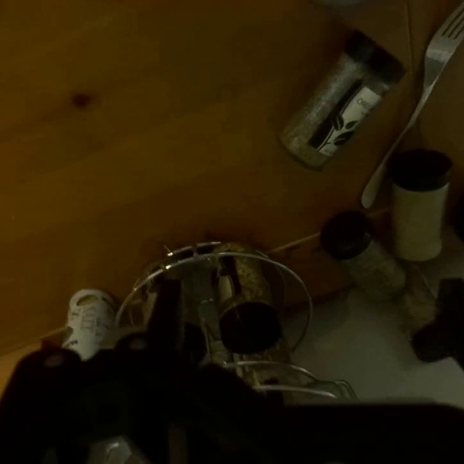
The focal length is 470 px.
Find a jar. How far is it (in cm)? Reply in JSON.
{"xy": [351, 243], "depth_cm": 40.4}
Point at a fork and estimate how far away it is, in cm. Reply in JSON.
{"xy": [443, 46], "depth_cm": 33.6}
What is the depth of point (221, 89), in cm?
33.3
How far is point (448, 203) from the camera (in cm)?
43.5
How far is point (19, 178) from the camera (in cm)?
35.0
